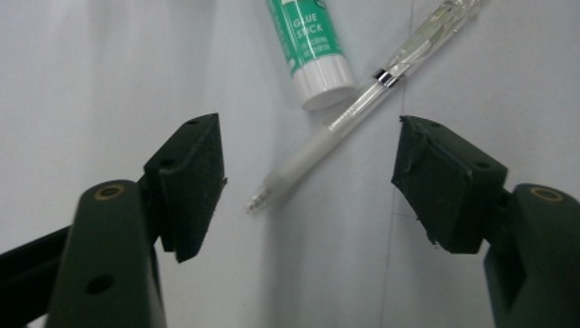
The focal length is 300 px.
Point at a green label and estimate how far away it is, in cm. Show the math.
Pixel: (308, 40)
Edge pixels: (279, 37), (329, 20)
Size in pixels = √((329 - 279)² + (37 - 20)²) = 53 px
Real size ≈ 2.2 cm
Distance = focal length × real size / size in pixels = 300 × 2.2 / 53 = 12.5 cm
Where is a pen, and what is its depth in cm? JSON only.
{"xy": [453, 12], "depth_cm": 13.6}
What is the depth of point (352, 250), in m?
0.14
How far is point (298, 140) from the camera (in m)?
0.14
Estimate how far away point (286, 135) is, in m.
0.14
